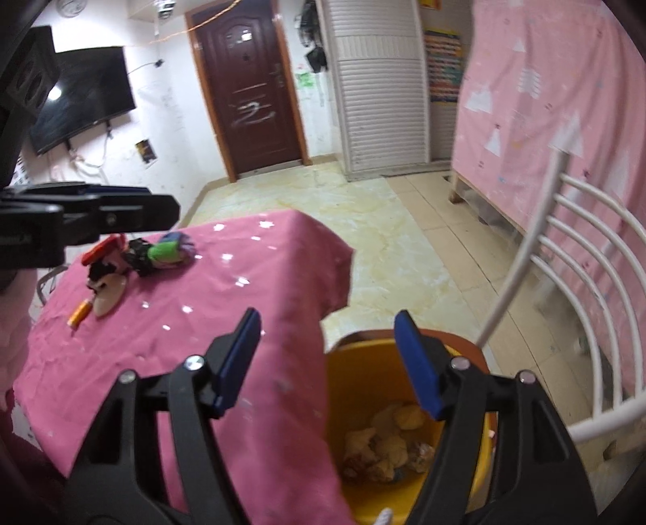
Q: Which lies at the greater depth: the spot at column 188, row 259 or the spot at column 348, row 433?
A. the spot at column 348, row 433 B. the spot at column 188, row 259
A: A. the spot at column 348, row 433
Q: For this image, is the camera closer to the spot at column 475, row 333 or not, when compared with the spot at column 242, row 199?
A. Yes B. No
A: A. Yes
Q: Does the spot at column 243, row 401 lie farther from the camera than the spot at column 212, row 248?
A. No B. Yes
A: A. No
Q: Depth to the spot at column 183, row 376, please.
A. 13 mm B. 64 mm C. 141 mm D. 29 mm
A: B. 64 mm
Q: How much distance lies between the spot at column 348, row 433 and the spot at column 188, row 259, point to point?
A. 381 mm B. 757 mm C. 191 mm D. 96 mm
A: A. 381 mm
